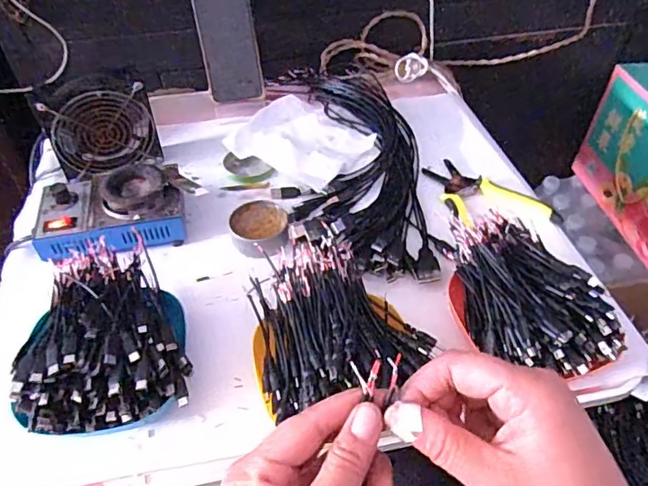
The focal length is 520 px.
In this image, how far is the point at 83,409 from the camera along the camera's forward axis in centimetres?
39.6

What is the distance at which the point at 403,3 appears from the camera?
768 millimetres

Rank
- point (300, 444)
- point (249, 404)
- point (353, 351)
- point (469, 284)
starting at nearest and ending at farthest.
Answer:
1. point (300, 444)
2. point (353, 351)
3. point (249, 404)
4. point (469, 284)

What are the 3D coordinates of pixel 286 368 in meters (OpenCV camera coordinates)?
(-0.031, 0.102, 0.422)

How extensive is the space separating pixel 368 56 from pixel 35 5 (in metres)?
0.459

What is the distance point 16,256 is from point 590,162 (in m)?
0.993

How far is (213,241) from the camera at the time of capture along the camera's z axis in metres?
0.586

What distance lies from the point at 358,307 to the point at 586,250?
26.75 inches

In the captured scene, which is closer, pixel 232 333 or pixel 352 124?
pixel 232 333

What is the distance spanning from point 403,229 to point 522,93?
2.075ft

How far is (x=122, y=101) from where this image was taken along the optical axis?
0.614 meters

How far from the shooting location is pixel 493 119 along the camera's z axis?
1.087m

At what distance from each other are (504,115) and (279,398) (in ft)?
2.862

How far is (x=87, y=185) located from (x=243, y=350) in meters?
0.275

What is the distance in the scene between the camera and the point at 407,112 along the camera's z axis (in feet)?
2.462

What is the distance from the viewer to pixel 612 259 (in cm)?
92.8

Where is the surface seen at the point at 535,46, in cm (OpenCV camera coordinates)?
(33.8, -31.5, 82.9)

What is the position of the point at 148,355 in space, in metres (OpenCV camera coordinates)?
(-0.139, 0.090, 0.411)

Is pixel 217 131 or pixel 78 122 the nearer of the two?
pixel 78 122

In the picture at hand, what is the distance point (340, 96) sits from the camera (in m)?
0.755

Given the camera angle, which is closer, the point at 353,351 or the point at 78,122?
the point at 353,351

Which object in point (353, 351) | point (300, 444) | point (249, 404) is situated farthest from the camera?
point (249, 404)

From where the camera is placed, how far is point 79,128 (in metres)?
0.608
